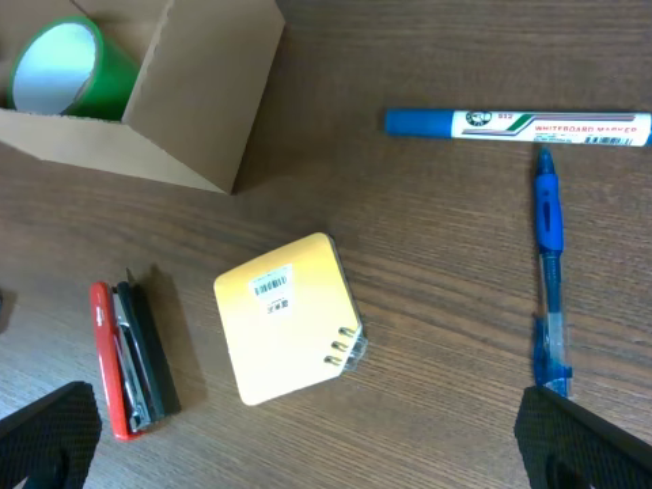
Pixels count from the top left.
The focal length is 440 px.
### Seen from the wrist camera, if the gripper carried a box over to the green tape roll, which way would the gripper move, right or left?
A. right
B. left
B.

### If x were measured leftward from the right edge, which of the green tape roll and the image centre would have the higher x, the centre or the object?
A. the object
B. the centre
A.

